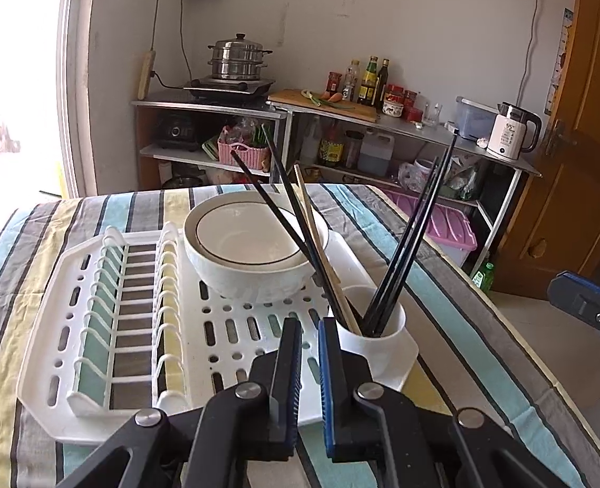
1. Along the viewing direction, how far away is the spot at (308, 322) (inches)? Round it.
13 inches.
2. I'd like the distance from the camera to the spot at (587, 288). (in inches) Round it.
5 inches.
3. What distance separates the spot at (529, 26) from the camera (inches)? Round it.
43 inches.
4. Guess how far the spot at (380, 96) is from the lens. (in inches) Round it.
58 inches.
5. What is the depth value of the spot at (411, 83) (inches)? Round it.
56 inches.
6. Please give distance of the spot at (587, 288) from the spot at (380, 96). (in inches) Round it.
62 inches.
